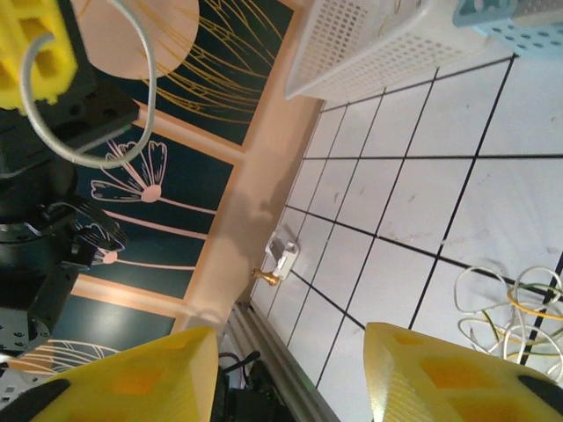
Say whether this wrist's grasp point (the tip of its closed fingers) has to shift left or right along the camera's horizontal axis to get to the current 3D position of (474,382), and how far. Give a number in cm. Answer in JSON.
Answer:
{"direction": "right", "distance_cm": 3.5}

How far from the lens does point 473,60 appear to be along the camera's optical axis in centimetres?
36.6

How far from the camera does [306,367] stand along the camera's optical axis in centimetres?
45.3

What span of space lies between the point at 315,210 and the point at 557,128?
1.170 ft

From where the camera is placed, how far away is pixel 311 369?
441mm

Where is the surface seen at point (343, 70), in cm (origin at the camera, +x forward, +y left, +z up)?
(42.1, -7.6, 17.5)

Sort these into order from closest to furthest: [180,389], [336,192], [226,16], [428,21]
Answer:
[180,389] → [428,21] → [336,192] → [226,16]

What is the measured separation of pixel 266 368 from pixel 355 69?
440mm

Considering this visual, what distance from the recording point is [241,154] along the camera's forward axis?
28.98 inches

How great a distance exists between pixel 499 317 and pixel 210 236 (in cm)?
57.6

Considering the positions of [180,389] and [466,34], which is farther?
[466,34]

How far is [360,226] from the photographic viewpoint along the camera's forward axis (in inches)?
17.80

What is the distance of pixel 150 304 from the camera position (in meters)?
0.719

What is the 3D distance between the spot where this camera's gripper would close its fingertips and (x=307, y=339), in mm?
406

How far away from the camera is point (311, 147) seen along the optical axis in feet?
2.227

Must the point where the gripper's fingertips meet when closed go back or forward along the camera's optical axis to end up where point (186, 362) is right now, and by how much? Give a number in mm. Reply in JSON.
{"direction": "back", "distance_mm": 22}

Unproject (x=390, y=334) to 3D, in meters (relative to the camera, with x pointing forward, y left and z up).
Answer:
(0.081, -0.025, -0.028)

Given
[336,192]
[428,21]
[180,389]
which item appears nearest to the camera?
[180,389]

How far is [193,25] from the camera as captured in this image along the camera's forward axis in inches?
26.36

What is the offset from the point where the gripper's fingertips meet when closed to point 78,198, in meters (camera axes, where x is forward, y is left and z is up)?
(0.104, 0.118, 0.044)

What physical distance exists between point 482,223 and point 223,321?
0.613m

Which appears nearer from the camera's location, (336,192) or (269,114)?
(336,192)

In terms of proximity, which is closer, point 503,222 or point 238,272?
point 503,222

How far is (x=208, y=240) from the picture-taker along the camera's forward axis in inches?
29.09

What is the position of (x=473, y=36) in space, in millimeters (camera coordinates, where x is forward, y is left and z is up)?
(341, -191, 177)

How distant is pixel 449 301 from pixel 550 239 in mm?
91

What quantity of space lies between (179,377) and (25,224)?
0.514ft
